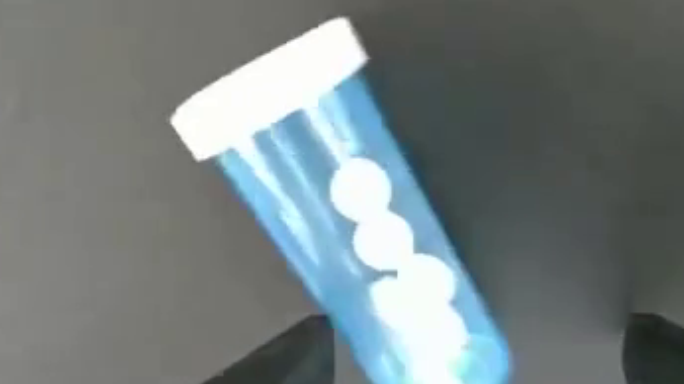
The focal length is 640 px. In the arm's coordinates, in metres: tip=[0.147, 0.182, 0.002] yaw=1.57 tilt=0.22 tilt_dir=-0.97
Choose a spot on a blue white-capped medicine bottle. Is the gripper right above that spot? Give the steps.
Blue white-capped medicine bottle: pixel (356, 236)
Where the gripper would land: (478, 337)
Offset right in the image ≈ -0.017 m
Offset up in the image ≈ 0.023 m
Image right, in the arm's axes = (cos(yaw), sin(yaw)) = (cos(1.57), sin(1.57)) = (0.001, 1.000)
Image up, in the arm's axes = (-sin(yaw), cos(yaw)) = (-1.000, 0.001)
Move = offset right · image right + offset up · image up = -0.017 · (0.001, 1.000) + 0.023 · (-1.000, 0.001) = (-0.023, -0.017) m
Goal = tip + move = (0.147, 0.182) + (-0.023, -0.017) = (0.124, 0.165) m
Distance to move = √((-0.023)² + (-0.017)²) = 0.029 m
Lined up (within 0.02 m)? 0.029 ≥ 0.02, so no
